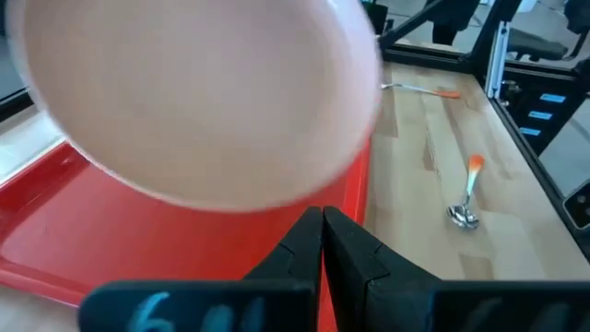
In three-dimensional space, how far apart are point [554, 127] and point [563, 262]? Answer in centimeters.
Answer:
49.7 cm
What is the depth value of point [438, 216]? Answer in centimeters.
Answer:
33.4 cm
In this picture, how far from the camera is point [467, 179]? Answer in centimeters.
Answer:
38.3 cm
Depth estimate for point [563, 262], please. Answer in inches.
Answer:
11.9 in
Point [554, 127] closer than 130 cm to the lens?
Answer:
yes
